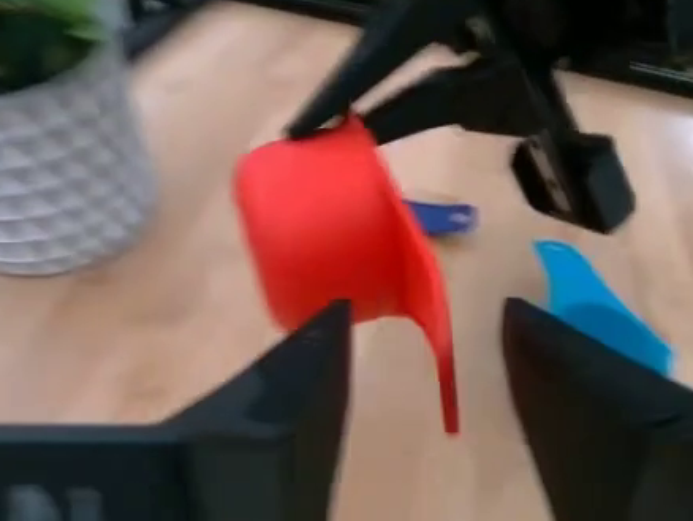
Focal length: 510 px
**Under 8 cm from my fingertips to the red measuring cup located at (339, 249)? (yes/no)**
Yes

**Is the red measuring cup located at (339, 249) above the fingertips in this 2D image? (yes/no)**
Yes

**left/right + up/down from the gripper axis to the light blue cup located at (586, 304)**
Right 114 mm, down 87 mm

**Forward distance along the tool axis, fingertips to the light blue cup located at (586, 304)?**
About 182 mm

